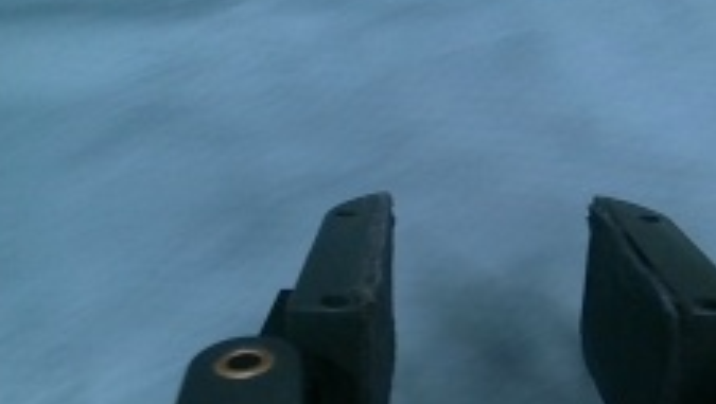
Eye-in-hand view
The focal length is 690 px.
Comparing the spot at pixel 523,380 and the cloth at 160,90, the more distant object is the cloth at 160,90.
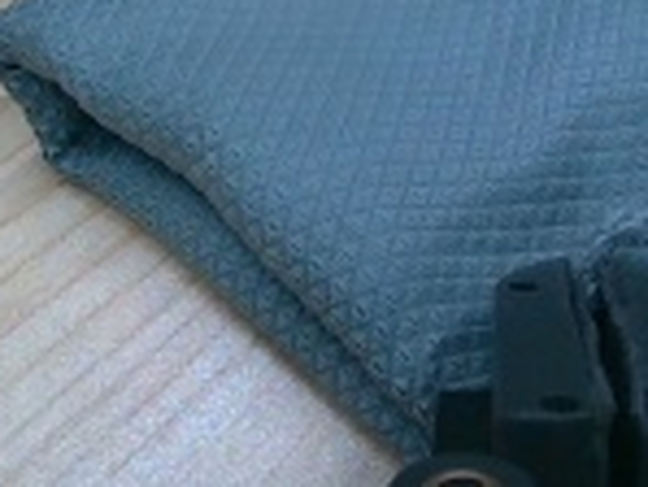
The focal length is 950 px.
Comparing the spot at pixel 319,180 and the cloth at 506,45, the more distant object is the cloth at 506,45.
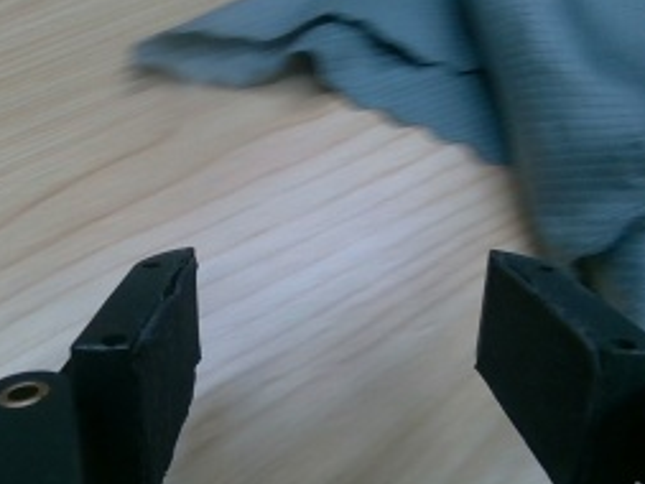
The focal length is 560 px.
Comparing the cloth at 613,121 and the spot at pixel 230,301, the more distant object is the cloth at 613,121.
